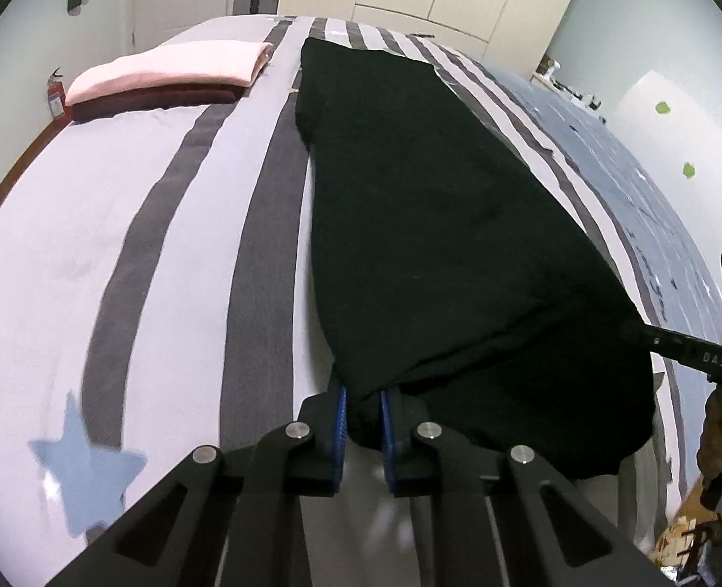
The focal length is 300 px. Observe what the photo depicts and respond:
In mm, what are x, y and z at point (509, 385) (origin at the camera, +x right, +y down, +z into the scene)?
(92, 58, 167)

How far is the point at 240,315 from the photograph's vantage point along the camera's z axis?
17.8 cm

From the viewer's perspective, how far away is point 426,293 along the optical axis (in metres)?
0.189

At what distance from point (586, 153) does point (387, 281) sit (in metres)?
0.746

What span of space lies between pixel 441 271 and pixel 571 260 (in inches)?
5.13

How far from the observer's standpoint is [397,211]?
225 millimetres

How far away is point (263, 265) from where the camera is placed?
7.81 inches

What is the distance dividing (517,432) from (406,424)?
0.373 feet

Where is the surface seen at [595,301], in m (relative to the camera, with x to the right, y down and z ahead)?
(0.193, 0.008, 0.196)

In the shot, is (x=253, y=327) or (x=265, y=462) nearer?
(x=265, y=462)

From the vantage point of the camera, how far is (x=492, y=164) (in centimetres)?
29.8

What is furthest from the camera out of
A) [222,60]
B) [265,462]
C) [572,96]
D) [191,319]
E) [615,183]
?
[572,96]

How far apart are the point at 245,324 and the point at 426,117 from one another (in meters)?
0.329

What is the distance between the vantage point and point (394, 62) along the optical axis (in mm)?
460

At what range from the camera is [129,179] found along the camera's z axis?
0.216m

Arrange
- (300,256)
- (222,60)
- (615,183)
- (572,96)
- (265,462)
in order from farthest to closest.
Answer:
1. (572,96)
2. (615,183)
3. (222,60)
4. (300,256)
5. (265,462)

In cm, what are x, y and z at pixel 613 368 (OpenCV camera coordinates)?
(19.3, 5.9, 16.8)

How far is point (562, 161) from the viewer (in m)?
0.442

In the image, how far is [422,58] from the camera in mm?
588

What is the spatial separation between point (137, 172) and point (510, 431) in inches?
14.68

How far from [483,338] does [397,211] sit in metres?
0.114

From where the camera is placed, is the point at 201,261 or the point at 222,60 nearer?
the point at 201,261
